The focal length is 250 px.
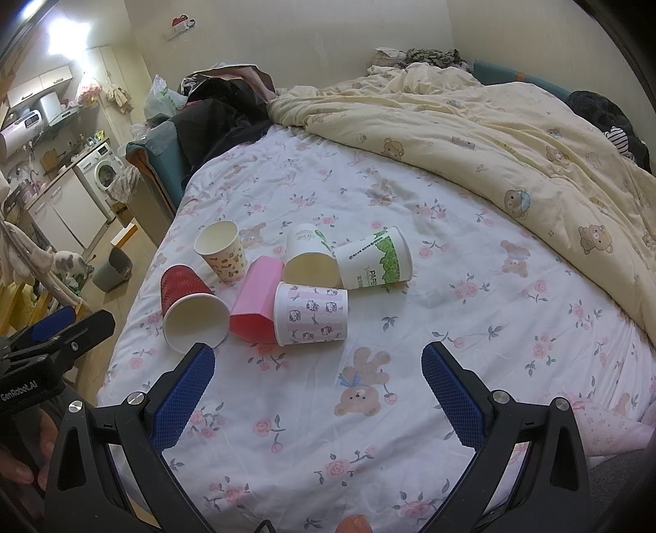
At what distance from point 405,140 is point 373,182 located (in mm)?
120

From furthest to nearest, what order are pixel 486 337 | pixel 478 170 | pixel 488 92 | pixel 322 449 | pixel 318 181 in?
pixel 488 92 → pixel 318 181 → pixel 478 170 → pixel 486 337 → pixel 322 449

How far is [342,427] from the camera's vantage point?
20.5 cm

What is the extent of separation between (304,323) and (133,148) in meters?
0.592

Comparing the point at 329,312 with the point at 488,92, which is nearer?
the point at 329,312

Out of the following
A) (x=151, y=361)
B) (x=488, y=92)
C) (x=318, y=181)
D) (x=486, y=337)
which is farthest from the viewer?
(x=488, y=92)

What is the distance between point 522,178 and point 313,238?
1.210ft

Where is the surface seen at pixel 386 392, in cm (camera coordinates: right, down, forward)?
(6.7, 11.8, 22.2)

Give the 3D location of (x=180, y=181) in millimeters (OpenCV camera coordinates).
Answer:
(-384, -255, 597)

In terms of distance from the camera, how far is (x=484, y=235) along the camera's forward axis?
316 millimetres

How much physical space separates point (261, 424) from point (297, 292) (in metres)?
0.145

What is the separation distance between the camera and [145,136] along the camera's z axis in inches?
18.24

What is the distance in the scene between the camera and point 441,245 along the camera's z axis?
1.087 feet

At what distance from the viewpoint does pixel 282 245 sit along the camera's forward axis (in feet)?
1.322

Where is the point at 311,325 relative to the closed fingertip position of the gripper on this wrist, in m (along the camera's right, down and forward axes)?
(-0.007, 0.015, 0.113)

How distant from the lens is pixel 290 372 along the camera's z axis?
261mm

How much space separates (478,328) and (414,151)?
14.47 inches

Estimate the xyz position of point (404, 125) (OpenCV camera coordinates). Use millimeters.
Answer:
(194, -330, 473)

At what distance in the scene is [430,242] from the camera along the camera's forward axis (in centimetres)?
34.3

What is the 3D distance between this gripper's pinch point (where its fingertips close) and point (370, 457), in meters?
0.133

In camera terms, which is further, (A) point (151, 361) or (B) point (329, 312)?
(A) point (151, 361)

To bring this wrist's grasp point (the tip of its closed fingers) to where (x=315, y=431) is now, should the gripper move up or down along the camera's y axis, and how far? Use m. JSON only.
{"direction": "down", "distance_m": 0.117}

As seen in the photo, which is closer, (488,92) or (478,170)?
(478,170)

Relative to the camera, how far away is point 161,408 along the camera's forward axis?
62 mm

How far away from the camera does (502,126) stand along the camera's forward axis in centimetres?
44.0

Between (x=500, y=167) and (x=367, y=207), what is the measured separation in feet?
0.862

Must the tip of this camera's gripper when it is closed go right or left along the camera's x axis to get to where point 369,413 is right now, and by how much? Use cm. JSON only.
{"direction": "right", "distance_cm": 4.8}
